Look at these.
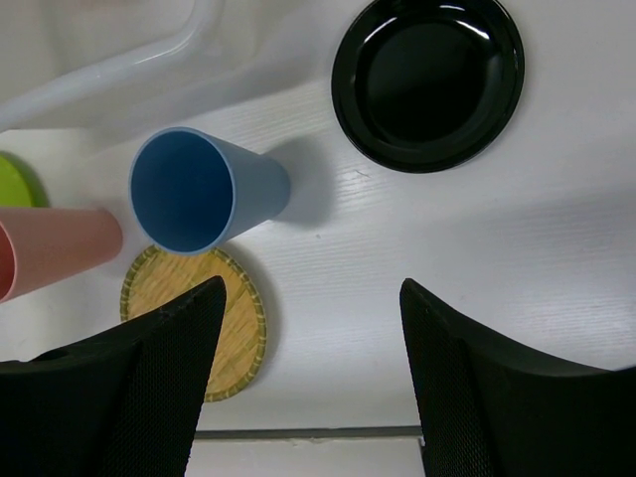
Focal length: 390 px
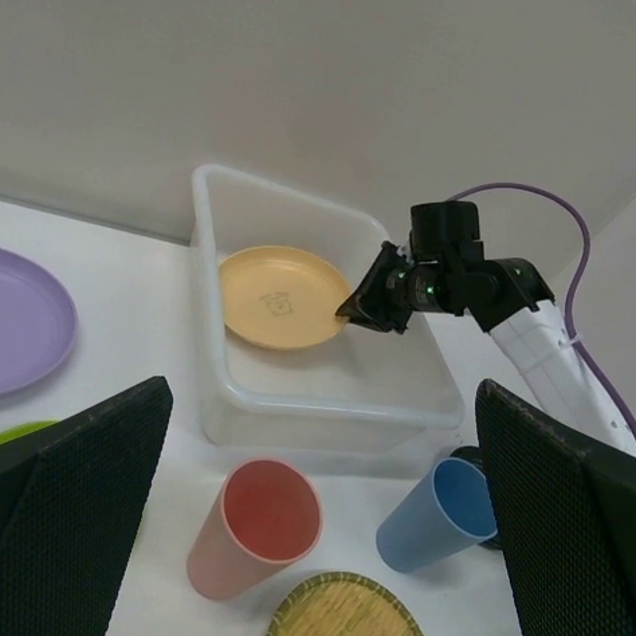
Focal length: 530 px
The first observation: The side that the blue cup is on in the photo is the left.
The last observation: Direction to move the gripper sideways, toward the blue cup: right.
